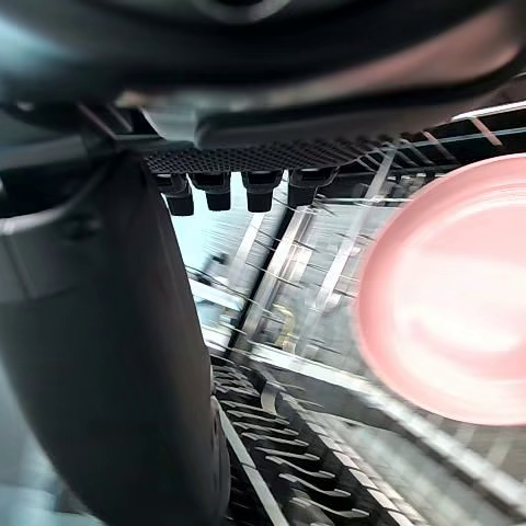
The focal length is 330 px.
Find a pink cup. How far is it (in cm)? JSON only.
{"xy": [475, 290], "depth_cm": 26.6}
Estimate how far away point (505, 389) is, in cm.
23.0
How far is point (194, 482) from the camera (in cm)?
7.3
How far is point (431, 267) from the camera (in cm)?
29.0
